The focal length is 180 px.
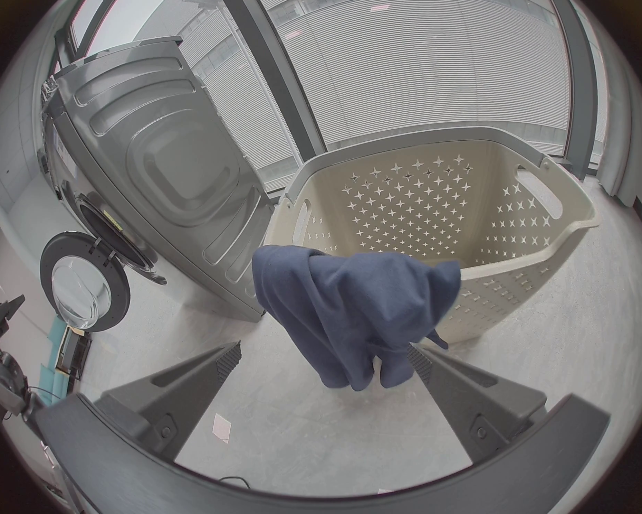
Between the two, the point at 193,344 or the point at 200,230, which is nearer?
the point at 200,230

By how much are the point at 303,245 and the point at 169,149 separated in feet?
1.218

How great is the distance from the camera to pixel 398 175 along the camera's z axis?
11.97 inches

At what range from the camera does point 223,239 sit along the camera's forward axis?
0.427 meters

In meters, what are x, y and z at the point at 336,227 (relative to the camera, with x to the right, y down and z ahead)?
(0.034, -0.064, 0.388)

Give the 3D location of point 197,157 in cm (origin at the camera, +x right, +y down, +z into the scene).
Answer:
(-29.9, -24.1, 34.4)

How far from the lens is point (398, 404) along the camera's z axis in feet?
0.959

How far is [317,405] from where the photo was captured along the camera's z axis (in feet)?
1.130

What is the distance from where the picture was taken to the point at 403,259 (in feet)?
0.458

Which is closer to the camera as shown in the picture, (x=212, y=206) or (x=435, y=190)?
(x=435, y=190)

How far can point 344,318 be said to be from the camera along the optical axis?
140 mm

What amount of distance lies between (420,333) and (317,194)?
0.910 ft

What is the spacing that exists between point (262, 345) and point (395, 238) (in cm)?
48.3

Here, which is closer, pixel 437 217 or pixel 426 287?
pixel 426 287

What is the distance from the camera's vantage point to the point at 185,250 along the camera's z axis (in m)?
0.330

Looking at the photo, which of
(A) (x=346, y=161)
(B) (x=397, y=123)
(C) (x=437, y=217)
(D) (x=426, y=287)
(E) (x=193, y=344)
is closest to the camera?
(D) (x=426, y=287)

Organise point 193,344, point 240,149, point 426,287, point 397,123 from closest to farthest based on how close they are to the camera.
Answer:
point 426,287, point 240,149, point 193,344, point 397,123

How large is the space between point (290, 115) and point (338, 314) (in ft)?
2.500

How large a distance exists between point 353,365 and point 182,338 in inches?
32.10

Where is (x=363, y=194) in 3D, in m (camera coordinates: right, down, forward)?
(0.085, -0.125, 0.346)

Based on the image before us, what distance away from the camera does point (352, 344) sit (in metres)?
0.169

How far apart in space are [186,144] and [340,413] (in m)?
0.705

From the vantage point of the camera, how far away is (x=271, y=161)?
0.919 m
